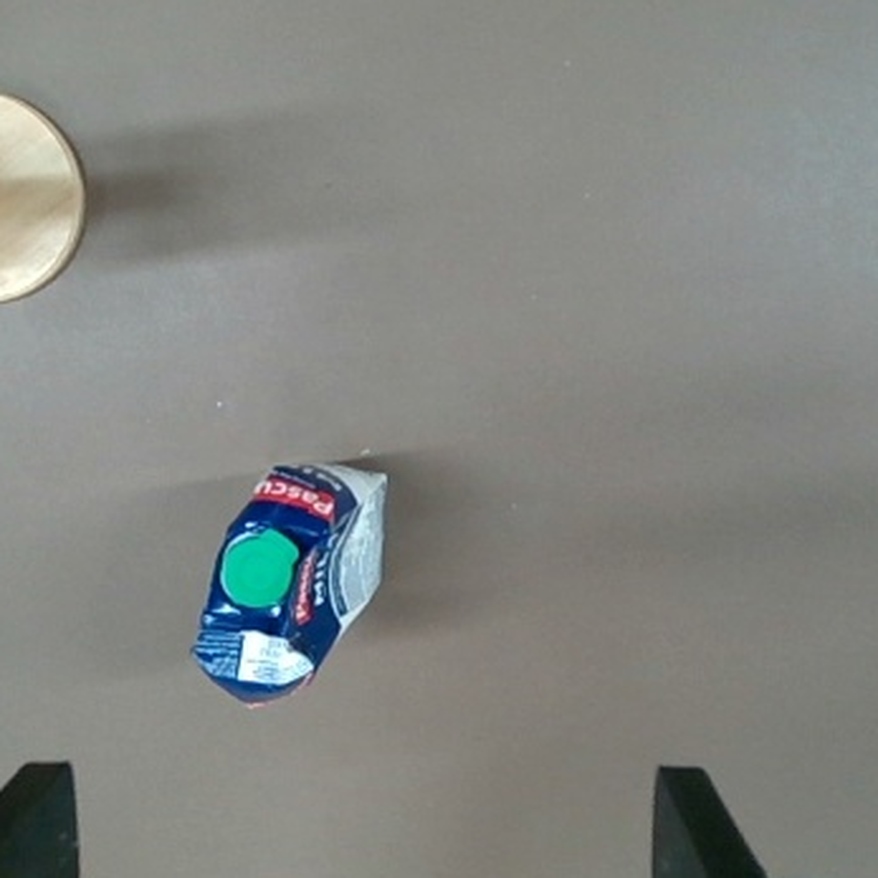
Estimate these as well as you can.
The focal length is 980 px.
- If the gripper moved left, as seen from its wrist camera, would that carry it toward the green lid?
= yes
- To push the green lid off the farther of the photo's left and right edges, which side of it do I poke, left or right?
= left
